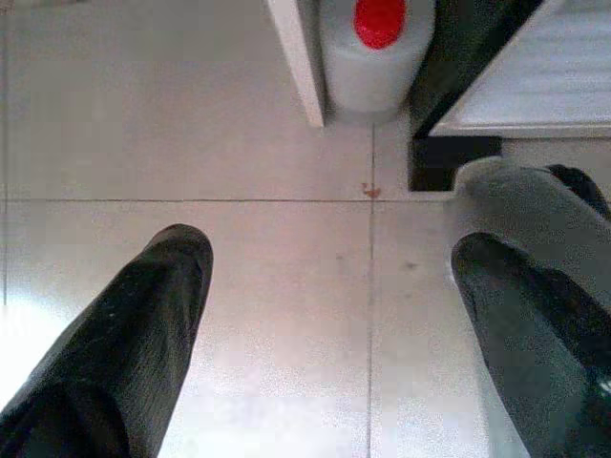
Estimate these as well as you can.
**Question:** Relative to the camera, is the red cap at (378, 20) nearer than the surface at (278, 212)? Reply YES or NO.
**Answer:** YES.

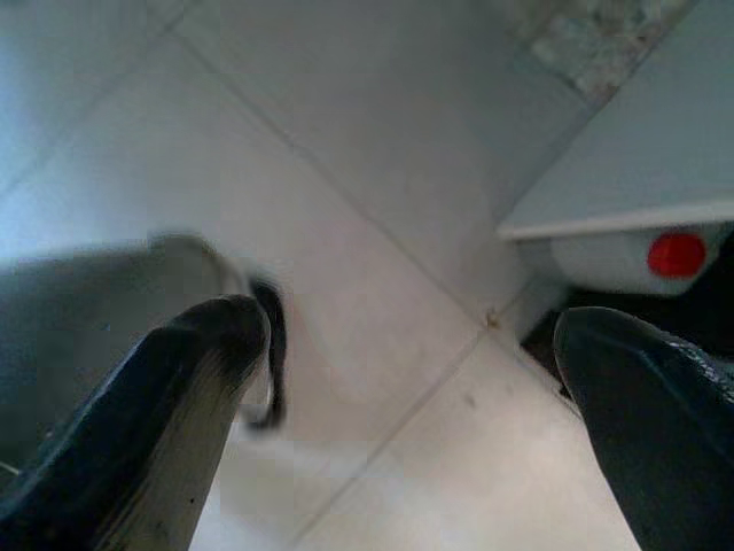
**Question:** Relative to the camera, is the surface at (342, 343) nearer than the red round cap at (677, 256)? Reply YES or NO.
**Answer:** NO.

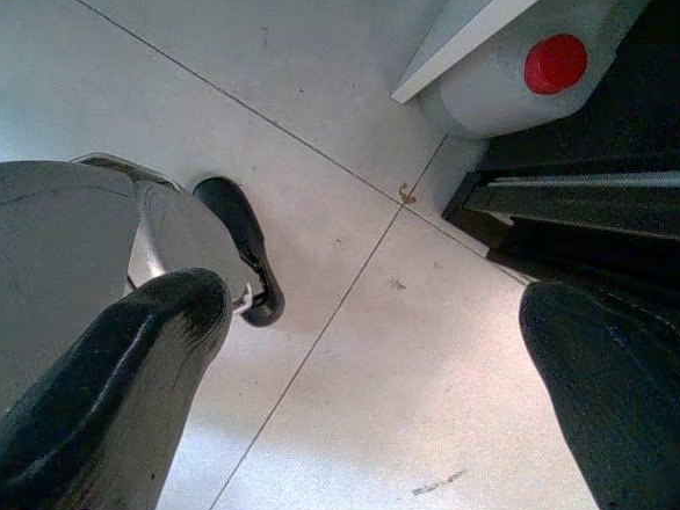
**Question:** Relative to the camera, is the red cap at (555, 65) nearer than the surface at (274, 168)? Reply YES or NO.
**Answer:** YES.

